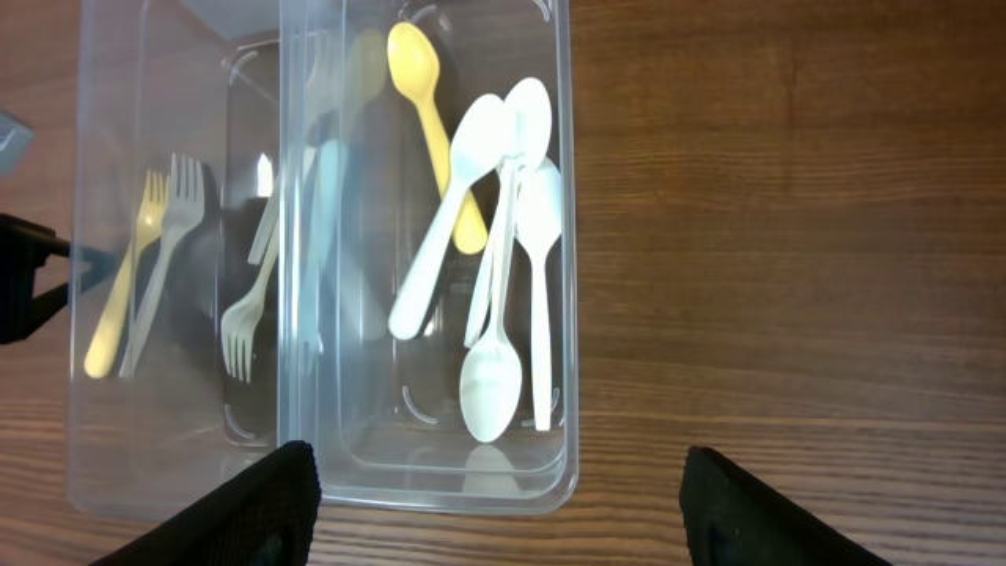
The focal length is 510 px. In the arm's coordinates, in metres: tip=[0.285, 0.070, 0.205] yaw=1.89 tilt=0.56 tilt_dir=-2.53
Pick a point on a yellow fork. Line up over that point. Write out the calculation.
Yellow fork: pixel (102, 351)
Where the gripper would land: (563, 377)
Error right in the image: about -0.338 m
Error up in the image: about 0.012 m
Image right, in the arm's axes = (cos(yaw), sin(yaw)) = (cos(1.89), sin(1.89)) = (-0.314, 0.949)
Image up, in the arm's axes = (-sin(yaw), cos(yaw)) = (-0.949, -0.314)
Move = error right * image right + error up * image up = -0.338 * (-0.314, 0.949) + 0.012 * (-0.949, -0.314) = (0.095, -0.325) m
Target = tip + move = (0.285, 0.070) + (0.095, -0.325) = (0.380, -0.255) m
Distance to move = sqrt(0.095^2 + (-0.325)^2) = 0.339 m
Already lined up (within 0.02 m)? 0.339 >= 0.02, so no
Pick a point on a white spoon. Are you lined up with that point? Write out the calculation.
White spoon: pixel (483, 135)
Where the gripper would land: (563, 377)
Error right in the image: about -0.045 m
Error up in the image: about 0.143 m
Image right, in the arm's axes = (cos(yaw), sin(yaw)) = (cos(1.89), sin(1.89)) = (-0.314, 0.949)
Image up, in the arm's axes = (-sin(yaw), cos(yaw)) = (-0.949, -0.314)
Move = error right * image right + error up * image up = -0.045 * (-0.314, 0.949) + 0.143 * (-0.949, -0.314) = (-0.122, -0.088) m
Target = tip + move = (0.285, 0.070) + (-0.122, -0.088) = (0.163, -0.018) m
Distance to move = sqrt((-0.122)^2 + (-0.088)^2) = 0.150 m
Lined up (within 0.02 m)? 0.150 >= 0.02, so no
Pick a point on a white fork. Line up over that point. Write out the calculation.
White fork: pixel (186, 194)
Where the gripper would land: (563, 377)
Error right in the image: about -0.279 m
Error up in the image: about 0.129 m
Image right, in the arm's axes = (cos(yaw), sin(yaw)) = (cos(1.89), sin(1.89)) = (-0.314, 0.949)
Image up, in the arm's axes = (-sin(yaw), cos(yaw)) = (-0.949, -0.314)
Move = error right * image right + error up * image up = -0.279 * (-0.314, 0.949) + 0.129 * (-0.949, -0.314) = (-0.035, -0.305) m
Target = tip + move = (0.285, 0.070) + (-0.035, -0.305) = (0.250, -0.235) m
Distance to move = sqrt((-0.035)^2 + (-0.305)^2) = 0.307 m
Already lined up (within 0.02 m)? 0.307 >= 0.02, so no
